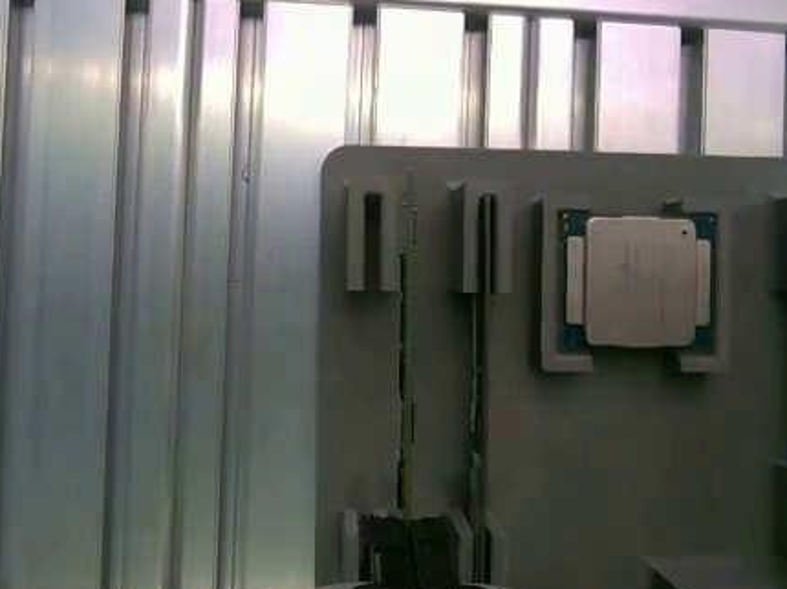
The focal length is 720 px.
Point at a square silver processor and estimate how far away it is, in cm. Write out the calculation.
Location: (639, 258)
Edges: (641, 218), (641, 346)
Size in the image = 346 - 218 = 128 px
Actual size ≈ 4.2 cm
Distance = focal length · actual size / size in the image = 720 · 4.2 / 128 = 23.6 cm
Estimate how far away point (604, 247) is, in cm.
23.7
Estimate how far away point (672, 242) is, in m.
0.238
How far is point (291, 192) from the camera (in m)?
0.251
